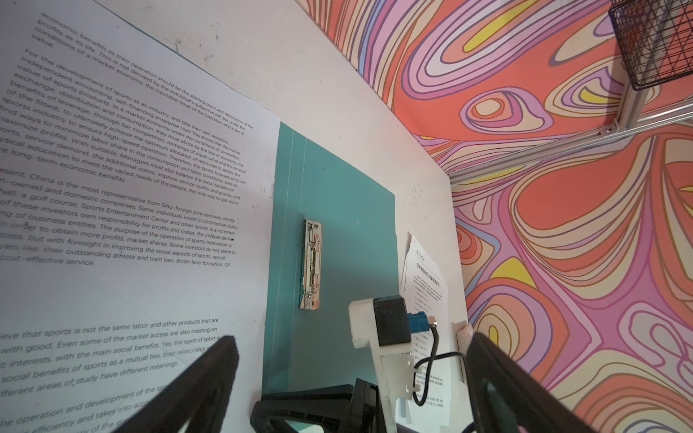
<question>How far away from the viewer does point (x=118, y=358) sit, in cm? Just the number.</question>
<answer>15.6</answer>
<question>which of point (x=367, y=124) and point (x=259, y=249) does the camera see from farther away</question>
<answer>point (x=367, y=124)</answer>
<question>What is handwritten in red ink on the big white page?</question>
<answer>Nothing; its text is printed in black.</answer>
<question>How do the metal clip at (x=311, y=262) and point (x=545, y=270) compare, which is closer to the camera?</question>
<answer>metal clip at (x=311, y=262)</answer>
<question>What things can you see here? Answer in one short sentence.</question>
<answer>There are printed papers, a teal clipboard or folder with a metal clip, a gripper with a cable, a wire basket and a colourful swirly patterned surface.</answer>
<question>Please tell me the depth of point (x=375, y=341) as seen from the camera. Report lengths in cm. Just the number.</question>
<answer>17.9</answer>
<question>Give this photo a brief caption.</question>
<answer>Robot gripper above printed pages and a swirly pattern</answer>
